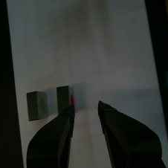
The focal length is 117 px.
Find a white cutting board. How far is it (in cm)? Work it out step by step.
Pixel: (97, 44)
Endpoints: (17, 99), (157, 85)
Span in the image = sqrt((157 - 17)^2 + (99 - 85)^2) = 141 px
Physical span ≈ 27.7 cm
Depth = focal length * physical span / span in the image = 117 * 27.7 / 141 = 23.0 cm
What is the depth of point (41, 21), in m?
0.247
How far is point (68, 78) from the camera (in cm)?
23.1
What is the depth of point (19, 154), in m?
0.246
